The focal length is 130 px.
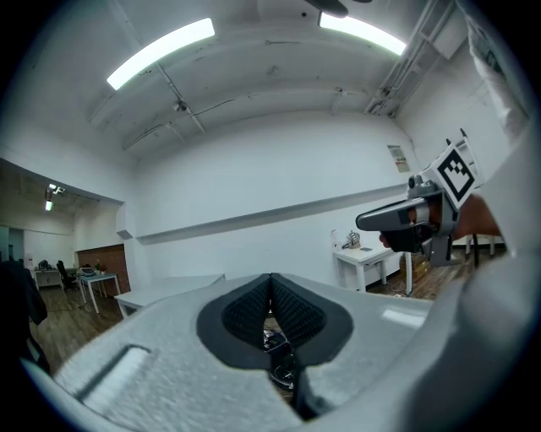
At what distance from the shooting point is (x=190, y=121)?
1584 millimetres

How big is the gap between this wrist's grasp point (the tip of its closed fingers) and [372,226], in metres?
0.149

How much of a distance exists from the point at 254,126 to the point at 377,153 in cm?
213.7

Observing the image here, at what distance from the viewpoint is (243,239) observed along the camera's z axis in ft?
5.669

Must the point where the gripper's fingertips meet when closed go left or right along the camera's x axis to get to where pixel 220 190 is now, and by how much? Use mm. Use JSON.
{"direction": "left", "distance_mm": 692}

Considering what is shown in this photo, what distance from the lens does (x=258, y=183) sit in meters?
1.678

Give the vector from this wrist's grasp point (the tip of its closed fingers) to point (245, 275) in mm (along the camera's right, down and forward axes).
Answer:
(-341, 814, 1541)

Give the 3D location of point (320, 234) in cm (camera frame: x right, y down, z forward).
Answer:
(71.1, 29.2, 169.0)

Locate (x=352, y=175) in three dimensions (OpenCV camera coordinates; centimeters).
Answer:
(121.5, -56.4, 165.2)

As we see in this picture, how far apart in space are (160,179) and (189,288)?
1.864 meters

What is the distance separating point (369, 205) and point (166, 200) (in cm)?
322.9

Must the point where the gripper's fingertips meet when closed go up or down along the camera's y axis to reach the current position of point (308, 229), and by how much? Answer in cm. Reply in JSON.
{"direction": "down", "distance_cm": 16.7}

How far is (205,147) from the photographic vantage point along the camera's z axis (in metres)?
1.810

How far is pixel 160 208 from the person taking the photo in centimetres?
169.8

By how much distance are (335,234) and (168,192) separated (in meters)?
2.609

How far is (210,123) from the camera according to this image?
1.766 m

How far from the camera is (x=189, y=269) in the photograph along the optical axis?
1.690 meters

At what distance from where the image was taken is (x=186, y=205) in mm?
1680

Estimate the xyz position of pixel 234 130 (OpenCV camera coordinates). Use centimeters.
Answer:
(-57.1, -135.7, 183.2)

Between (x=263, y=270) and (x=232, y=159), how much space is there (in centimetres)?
165.2

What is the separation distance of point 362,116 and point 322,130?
44.39 inches

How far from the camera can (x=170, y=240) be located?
176.9 centimetres
